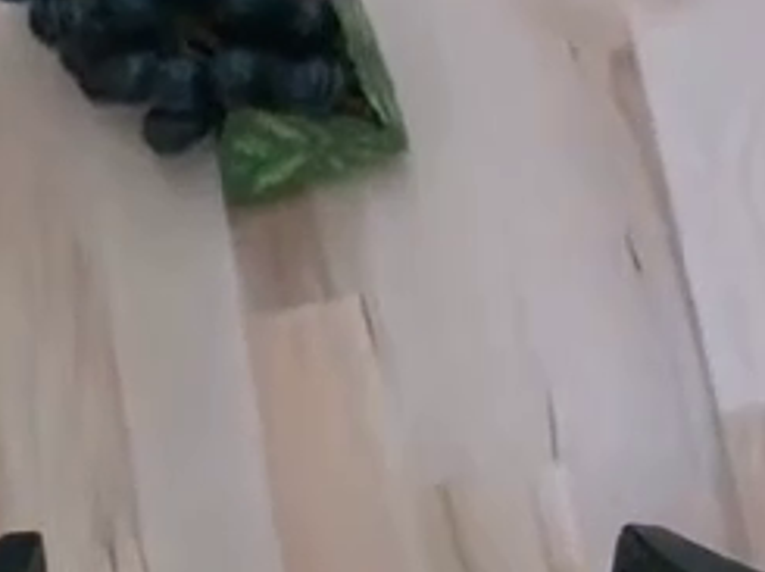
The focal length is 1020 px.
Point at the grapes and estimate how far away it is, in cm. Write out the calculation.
Pixel: (173, 7)
Edges: (27, 7), (343, 47)
Span in pixels = √((343 - 27)² + (47 - 7)²) = 319 px
Physical span ≈ 10.0 cm
Depth = focal length × physical span / span in pixels = 1020 × 10.0 / 319 = 32.0 cm
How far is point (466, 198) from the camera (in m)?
0.308
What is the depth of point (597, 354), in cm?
29.4
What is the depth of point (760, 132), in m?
0.287
